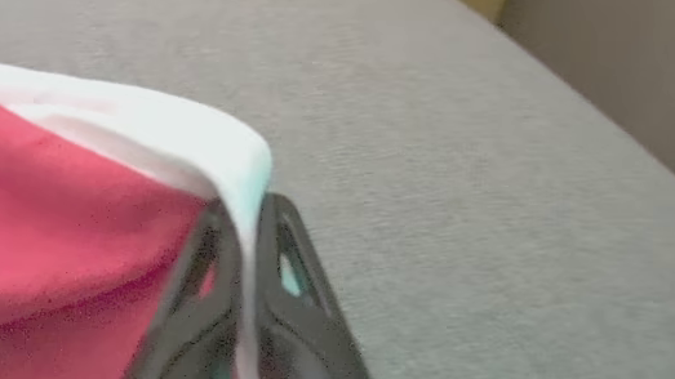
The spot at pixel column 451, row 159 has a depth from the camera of 10.4 inches.
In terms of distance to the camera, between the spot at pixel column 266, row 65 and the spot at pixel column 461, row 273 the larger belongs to the spot at pixel column 266, row 65.
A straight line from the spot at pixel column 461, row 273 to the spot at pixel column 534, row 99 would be 5.3 inches long.
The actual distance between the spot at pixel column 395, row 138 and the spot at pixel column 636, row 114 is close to 17.2 inches.
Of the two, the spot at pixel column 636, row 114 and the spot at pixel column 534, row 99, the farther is the spot at pixel column 636, row 114.
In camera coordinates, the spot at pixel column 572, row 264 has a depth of 9.3 inches.
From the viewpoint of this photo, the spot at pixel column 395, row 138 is 10.4 inches away.
